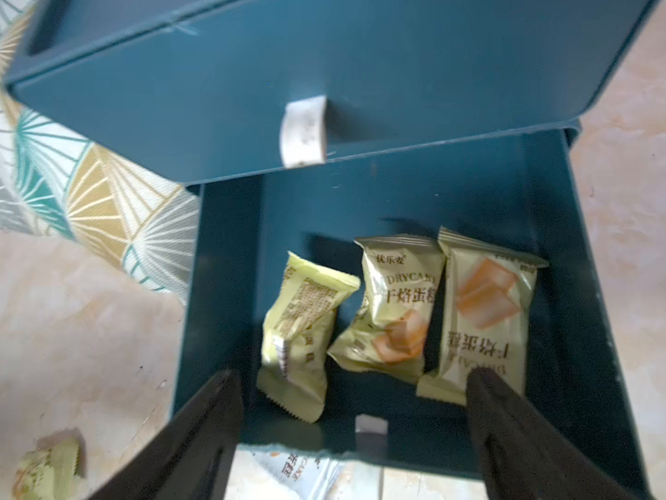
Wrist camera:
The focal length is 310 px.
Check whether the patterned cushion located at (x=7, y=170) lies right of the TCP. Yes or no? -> No.
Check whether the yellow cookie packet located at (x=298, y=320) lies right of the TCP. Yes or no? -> No.
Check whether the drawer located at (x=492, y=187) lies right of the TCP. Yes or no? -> Yes.
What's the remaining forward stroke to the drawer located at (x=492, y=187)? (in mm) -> 113
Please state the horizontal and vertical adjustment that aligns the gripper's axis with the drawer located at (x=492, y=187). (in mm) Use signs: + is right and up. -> (85, 20)
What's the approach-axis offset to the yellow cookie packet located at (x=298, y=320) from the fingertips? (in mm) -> 66
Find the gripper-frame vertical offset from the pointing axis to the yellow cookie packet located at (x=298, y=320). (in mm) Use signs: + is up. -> -35
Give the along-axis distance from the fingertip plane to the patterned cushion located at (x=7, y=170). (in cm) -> 19.9
